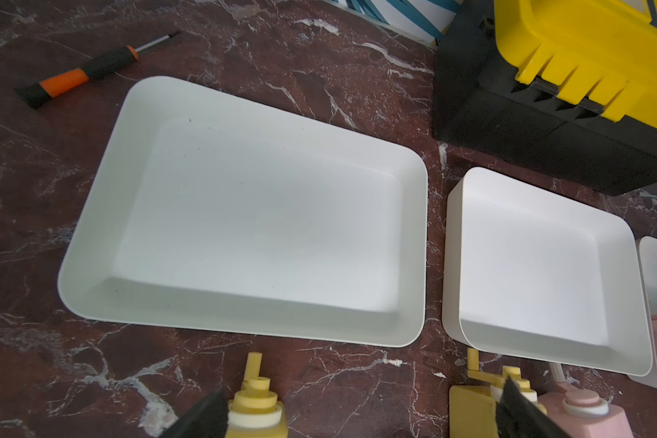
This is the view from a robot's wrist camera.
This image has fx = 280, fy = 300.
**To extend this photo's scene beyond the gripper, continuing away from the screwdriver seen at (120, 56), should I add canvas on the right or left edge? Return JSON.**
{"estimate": "right"}

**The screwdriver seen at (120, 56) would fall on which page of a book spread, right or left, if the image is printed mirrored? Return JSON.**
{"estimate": "right"}

